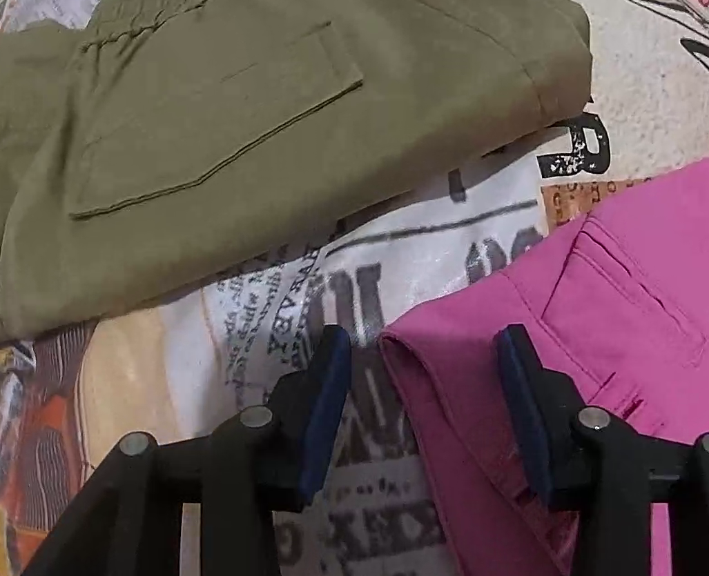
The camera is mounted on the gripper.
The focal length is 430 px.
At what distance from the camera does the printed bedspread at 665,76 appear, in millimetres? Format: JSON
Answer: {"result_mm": 145}
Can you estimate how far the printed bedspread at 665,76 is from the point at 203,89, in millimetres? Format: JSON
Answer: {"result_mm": 208}
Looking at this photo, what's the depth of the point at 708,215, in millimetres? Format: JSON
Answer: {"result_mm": 124}
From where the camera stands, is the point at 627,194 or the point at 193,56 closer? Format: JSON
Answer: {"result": "point at 627,194"}
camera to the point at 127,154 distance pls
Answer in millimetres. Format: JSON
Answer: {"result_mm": 136}
